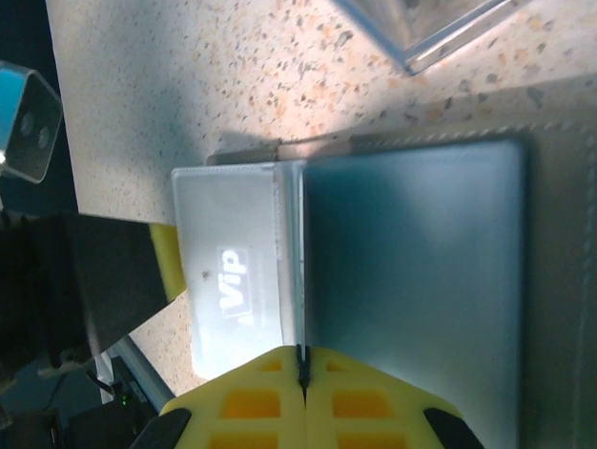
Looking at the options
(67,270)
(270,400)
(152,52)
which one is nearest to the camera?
(270,400)

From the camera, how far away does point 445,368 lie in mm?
90

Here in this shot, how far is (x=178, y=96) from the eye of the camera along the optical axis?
0.678ft

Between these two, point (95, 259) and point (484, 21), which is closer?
point (484, 21)

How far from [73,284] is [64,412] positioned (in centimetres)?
38.0

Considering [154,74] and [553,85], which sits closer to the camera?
[553,85]

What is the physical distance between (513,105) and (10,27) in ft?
2.308

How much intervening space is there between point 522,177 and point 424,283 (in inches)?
1.28

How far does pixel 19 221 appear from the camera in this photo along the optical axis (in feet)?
0.490

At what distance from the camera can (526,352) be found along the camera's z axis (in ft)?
0.259

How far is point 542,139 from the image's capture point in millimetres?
73

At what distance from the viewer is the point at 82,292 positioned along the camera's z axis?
0.485 feet

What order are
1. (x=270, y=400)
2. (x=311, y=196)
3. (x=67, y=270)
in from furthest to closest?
(x=67, y=270)
(x=311, y=196)
(x=270, y=400)

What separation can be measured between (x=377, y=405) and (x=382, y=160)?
5.8 centimetres

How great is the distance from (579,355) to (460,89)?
6.1 centimetres

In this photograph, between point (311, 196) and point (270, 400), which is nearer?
point (270, 400)

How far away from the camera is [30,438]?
32.4cm

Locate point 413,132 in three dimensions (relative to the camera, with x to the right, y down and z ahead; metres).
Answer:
(0.029, -0.024, 0.095)

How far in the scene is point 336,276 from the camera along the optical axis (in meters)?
0.116

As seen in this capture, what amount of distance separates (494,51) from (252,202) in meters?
0.084

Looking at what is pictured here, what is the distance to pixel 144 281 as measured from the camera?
0.517ft

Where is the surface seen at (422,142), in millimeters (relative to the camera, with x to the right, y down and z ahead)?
(31, -20, 94)

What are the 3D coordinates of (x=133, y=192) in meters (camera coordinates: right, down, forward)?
(-0.137, -0.026, 0.308)
